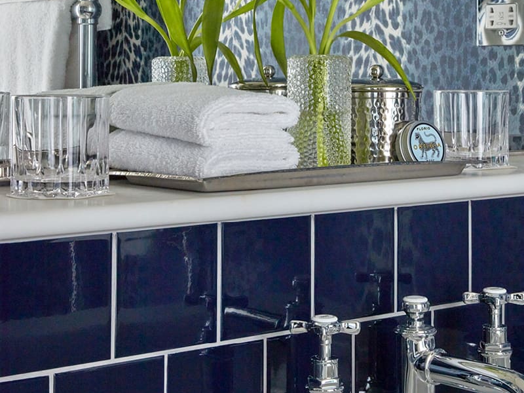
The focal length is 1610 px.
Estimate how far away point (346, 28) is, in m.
1.948
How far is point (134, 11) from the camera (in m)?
1.750
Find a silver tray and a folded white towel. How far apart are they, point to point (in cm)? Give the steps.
Silver tray: pixel (299, 178), depth ~ 162.3 cm
Folded white towel: pixel (197, 111), depth ~ 158.0 cm
Difference in the image plane ~ 11.9 cm
Depth difference = 162.3 - 158.0 = 4.3 cm
Straight-line distance = sqrt(difference in the image plane**2 + depth difference**2) = sqrt(11.9**2 + 4.3**2) = 12.7 cm
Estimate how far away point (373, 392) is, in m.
1.682
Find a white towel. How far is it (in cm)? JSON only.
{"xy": [201, 155], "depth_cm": 157.9}
